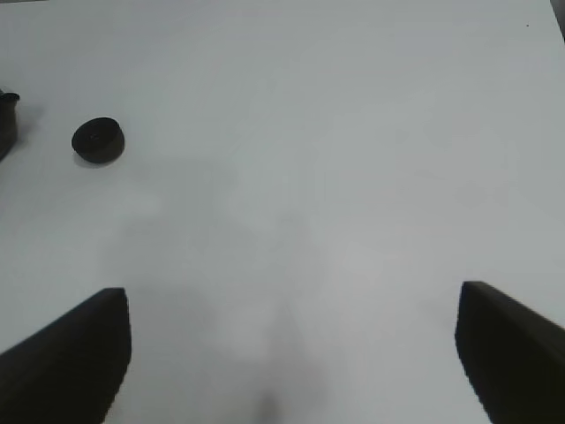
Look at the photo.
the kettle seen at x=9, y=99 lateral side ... left
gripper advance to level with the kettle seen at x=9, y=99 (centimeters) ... 33
